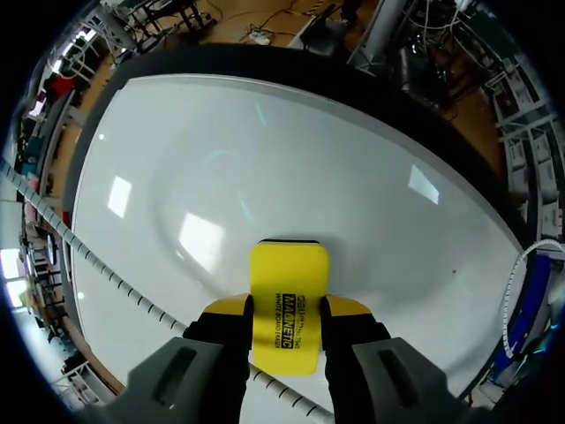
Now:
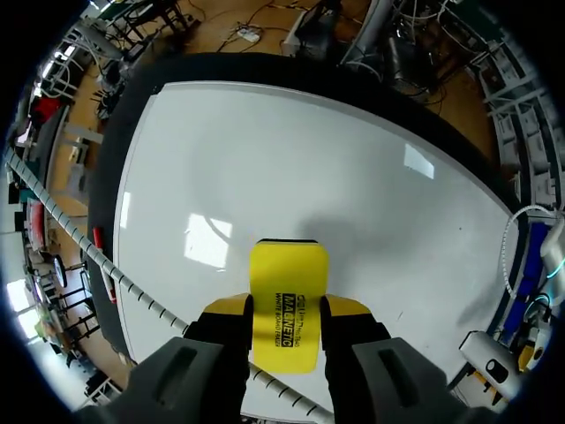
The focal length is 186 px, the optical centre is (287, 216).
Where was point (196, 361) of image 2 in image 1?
on the gripper
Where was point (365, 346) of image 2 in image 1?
on the gripper
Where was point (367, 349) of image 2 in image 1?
on the gripper
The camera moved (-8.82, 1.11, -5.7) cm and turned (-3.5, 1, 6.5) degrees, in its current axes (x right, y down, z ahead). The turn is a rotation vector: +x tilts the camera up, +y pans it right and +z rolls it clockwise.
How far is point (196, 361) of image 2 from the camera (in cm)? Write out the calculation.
In image 1: it moves with the camera, so can't triangulate
Depth ≈ 4.2 cm
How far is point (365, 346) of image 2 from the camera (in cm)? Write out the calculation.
In image 1: it moves with the camera, so can't triangulate
Depth ≈ 5.2 cm
